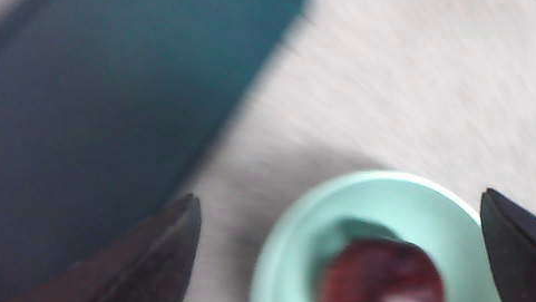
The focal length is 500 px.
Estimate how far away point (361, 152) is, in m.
0.319
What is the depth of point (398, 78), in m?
0.340
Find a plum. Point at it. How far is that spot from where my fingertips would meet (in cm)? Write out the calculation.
Where the fingertips would meet: pixel (346, 205), depth: about 12.3 cm
Plum: pixel (381, 296), depth: about 23.1 cm
Forward = object depth - fingertip depth = 23.1 - 12.3 = 10.8 cm
Right of the fingertips: about 1.7 cm
Down from the fingertips: about 6.7 cm
Straight-line distance = sqrt(forward^2 + right^2 + down^2) = sqrt(10.8^2 + 1.7^2 + 6.7^2) = 12.8 cm
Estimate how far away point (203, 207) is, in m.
0.298
